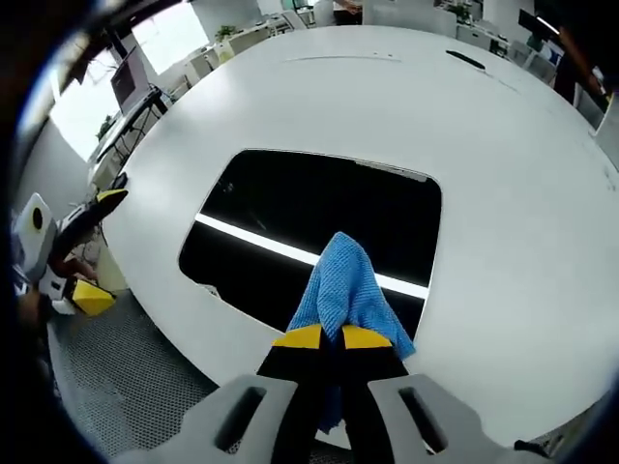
The distance between the lens and the spot at pixel (204,332) is 0.149 m.
Looking through the camera, the cloth at (343,290) is about 0.102 m away.
The distance from the camera to the spot at pixel (238,137) is 0.242 m.
A string stretched from the cloth at (343,290) to the spot at pixel (157,306) would measure 0.217 m.
The estimated distance from the spot at pixel (293,85) to the spot at pixel (320,71) is 0.070 m.
